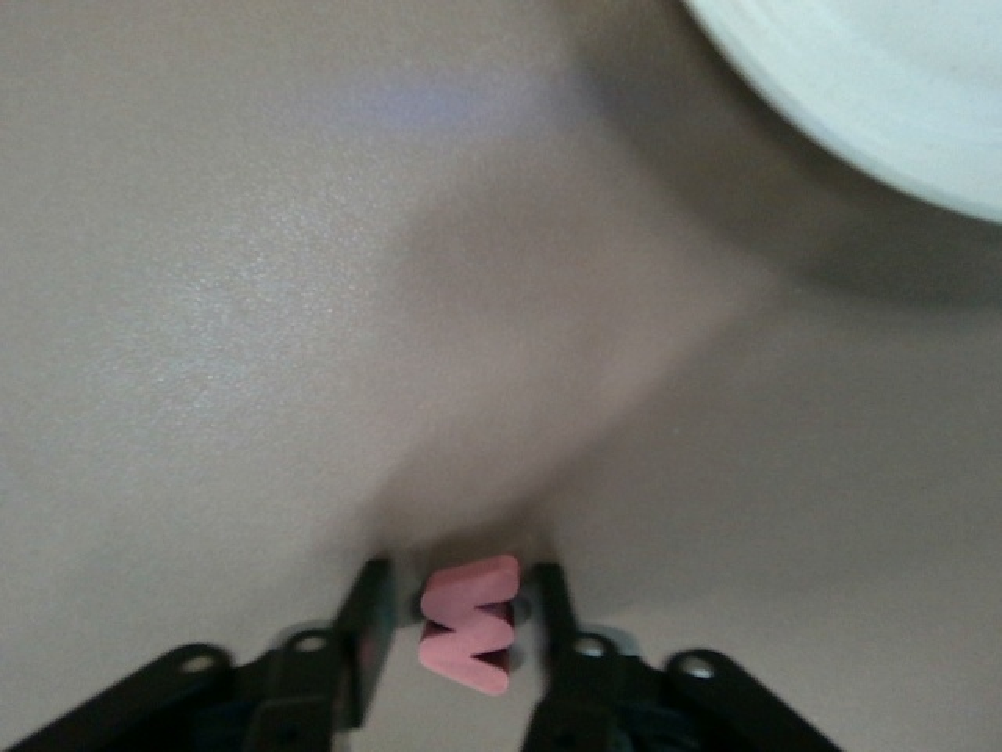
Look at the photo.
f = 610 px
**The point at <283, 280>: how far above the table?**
about 0.0 cm

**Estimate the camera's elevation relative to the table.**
about 14.2 cm

